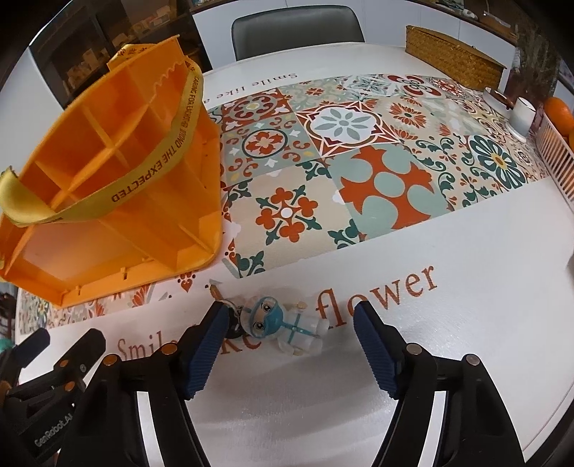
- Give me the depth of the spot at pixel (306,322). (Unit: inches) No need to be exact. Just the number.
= 5
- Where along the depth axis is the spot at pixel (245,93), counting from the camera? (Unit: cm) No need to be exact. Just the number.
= 30
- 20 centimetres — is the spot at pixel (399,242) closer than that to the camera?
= yes
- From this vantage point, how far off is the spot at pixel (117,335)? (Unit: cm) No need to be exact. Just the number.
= 15
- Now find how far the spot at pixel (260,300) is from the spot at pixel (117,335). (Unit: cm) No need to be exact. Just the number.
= 16
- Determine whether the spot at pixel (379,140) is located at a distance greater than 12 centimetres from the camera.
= yes
